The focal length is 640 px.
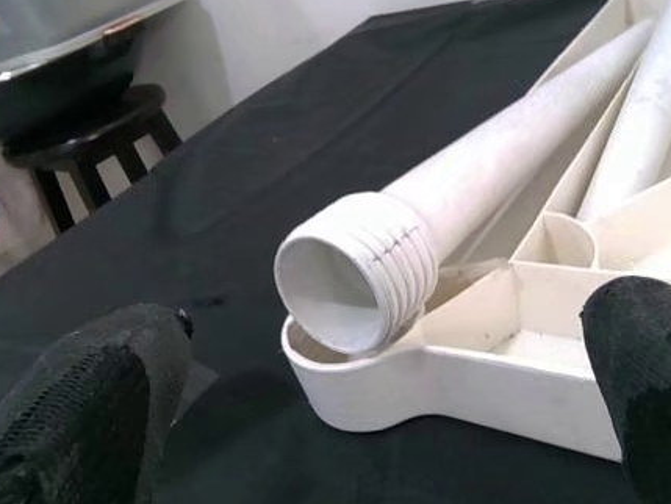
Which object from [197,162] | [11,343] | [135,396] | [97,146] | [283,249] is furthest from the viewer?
[97,146]

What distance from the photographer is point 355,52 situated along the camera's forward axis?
28.78 inches

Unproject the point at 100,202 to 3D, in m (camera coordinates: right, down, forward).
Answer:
(-0.330, -0.069, 0.894)

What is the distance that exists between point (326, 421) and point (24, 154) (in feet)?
2.457

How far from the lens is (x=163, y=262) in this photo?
0.426m

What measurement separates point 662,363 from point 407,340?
5.89 inches

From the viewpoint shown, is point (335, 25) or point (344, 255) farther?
point (335, 25)

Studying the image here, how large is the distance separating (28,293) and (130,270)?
0.279 ft

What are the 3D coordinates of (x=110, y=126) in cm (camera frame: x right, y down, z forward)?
(-30.2, -16.9, 85.0)

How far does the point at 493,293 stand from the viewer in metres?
0.242

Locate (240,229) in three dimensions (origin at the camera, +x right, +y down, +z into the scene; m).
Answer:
(-0.064, -0.015, 0.431)

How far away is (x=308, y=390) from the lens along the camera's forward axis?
23.9 cm

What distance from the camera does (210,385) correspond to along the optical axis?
29.8cm

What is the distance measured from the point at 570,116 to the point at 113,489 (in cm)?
30.6

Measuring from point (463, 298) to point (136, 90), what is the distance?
801 mm

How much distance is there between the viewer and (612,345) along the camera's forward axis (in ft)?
0.295

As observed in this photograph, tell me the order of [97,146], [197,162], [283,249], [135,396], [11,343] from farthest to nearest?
[97,146] > [197,162] > [11,343] > [283,249] > [135,396]

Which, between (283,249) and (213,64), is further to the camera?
(213,64)

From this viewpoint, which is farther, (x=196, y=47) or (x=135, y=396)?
(x=196, y=47)

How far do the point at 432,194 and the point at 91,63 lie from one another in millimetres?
701

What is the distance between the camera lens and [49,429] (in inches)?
2.60

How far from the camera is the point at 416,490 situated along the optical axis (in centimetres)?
21.3

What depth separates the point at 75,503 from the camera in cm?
6.6
